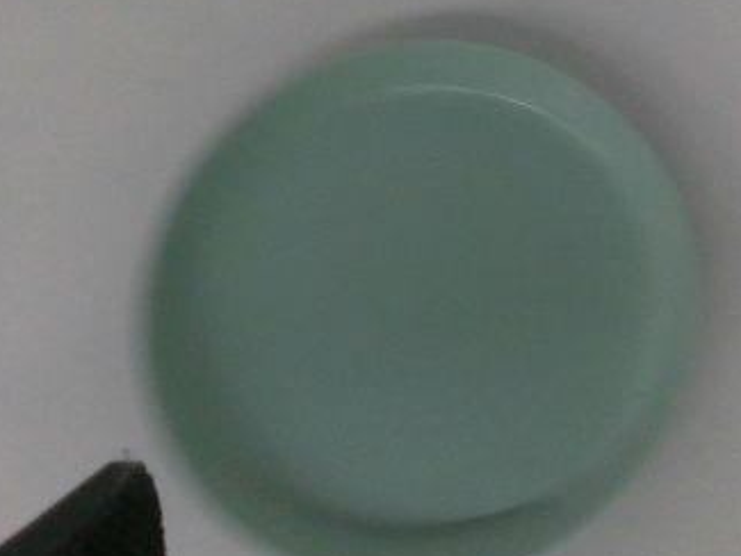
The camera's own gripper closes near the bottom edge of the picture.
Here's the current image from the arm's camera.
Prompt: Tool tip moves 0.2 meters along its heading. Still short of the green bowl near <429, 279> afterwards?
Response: Yes

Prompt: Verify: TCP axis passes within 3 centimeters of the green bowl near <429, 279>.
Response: No

